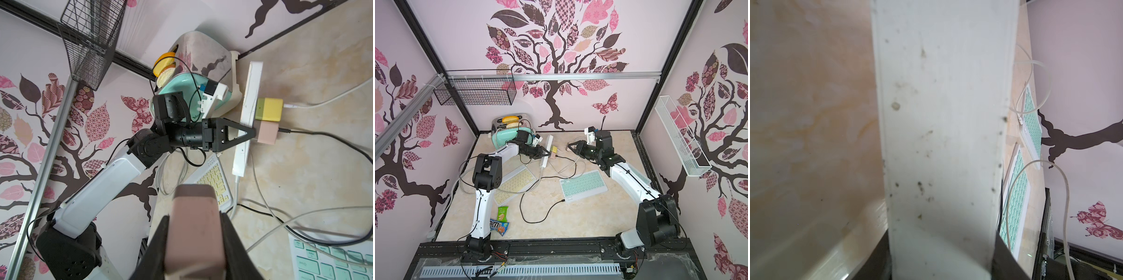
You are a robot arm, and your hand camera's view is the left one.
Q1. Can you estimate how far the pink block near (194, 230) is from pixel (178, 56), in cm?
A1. Looks like 41.7 centimeters.

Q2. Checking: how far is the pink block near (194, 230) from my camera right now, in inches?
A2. Approximately 3.0 inches.

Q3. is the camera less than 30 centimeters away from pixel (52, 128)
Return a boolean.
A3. false

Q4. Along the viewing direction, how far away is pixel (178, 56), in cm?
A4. Depth: 41.0 centimeters.

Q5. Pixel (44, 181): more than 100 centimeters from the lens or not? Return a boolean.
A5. false

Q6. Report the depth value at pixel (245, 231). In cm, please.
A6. The depth is 34.3 centimeters.

